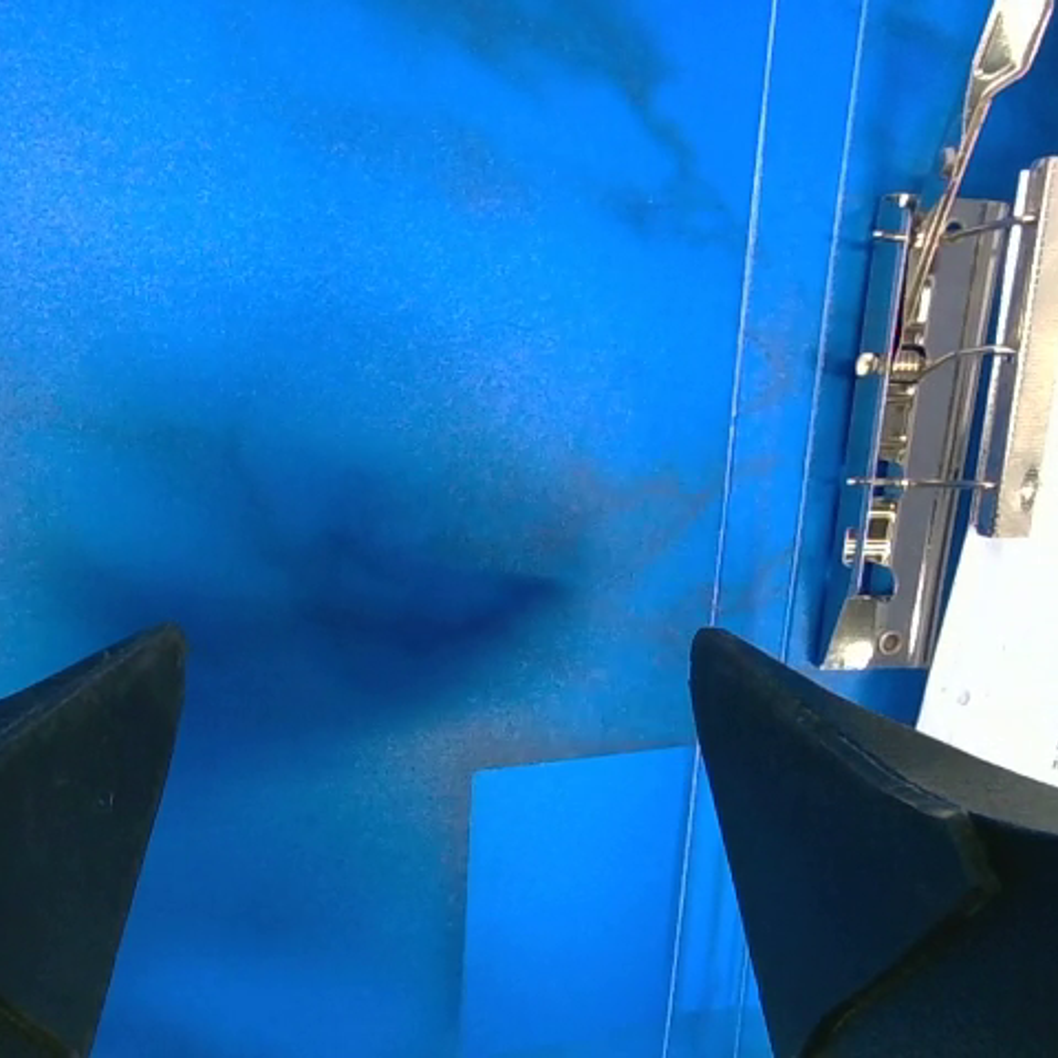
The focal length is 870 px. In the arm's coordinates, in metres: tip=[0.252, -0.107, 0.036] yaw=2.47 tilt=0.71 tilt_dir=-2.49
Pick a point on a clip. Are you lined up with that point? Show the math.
Clip: pixel (940, 446)
Where the gripper would land if lowered vertically: (416, 611)
Error right in the image ≈ 0.105 m
Error up in the image ≈ 0.032 m
Image right, in the arm's axes = (cos(yaw), sin(yaw)) = (cos(2.47), sin(2.47)) = (-0.783, 0.622)
Image up, in the arm's axes = (-sin(yaw), cos(yaw)) = (-0.622, -0.783)
Move = error right × image right + error up × image up = 0.105 × (-0.783, 0.622) + 0.032 × (-0.622, -0.783) = (-0.102, 0.040) m
New position = tip + move = (0.252, -0.107) + (-0.102, 0.040) = (0.150, -0.067) m
Distance to move = √((-0.102)² + 0.040²) = 0.110 m
Lined up (within 0.02 m)? 0.110 ≥ 0.02, so no
